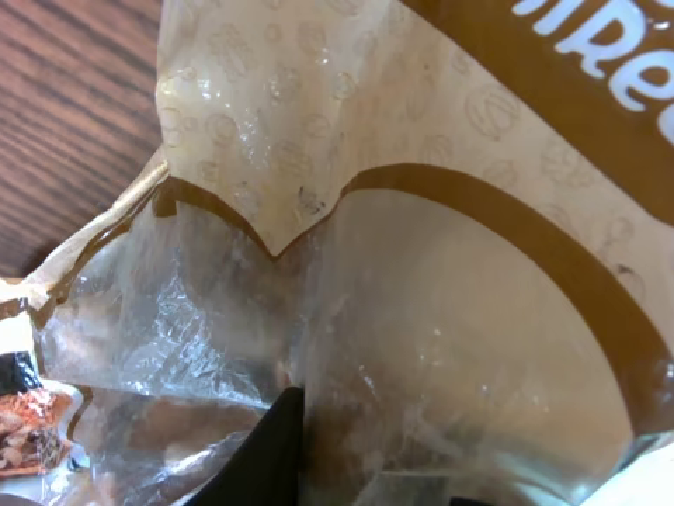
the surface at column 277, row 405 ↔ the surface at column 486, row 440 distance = 4 cm
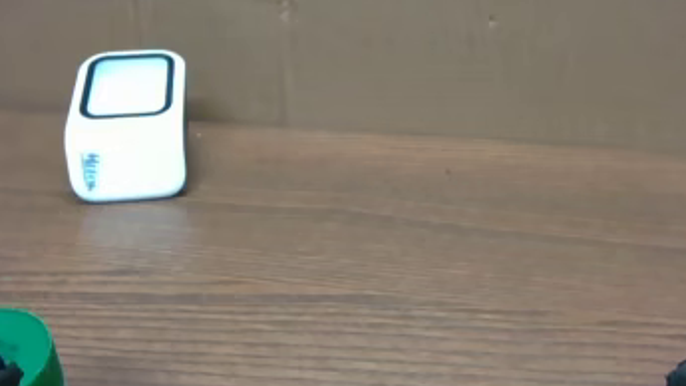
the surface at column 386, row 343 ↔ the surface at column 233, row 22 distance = 37 cm
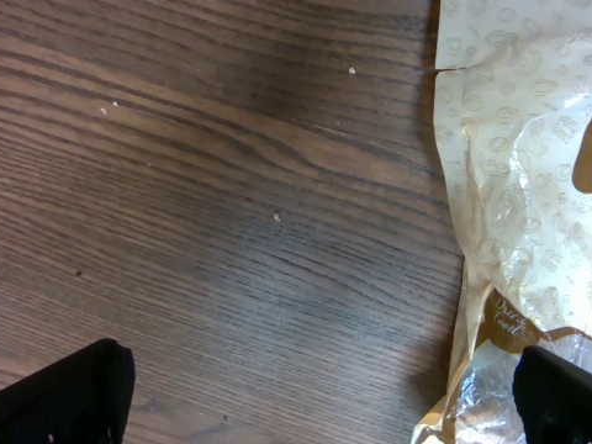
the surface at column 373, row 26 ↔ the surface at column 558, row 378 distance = 11 cm
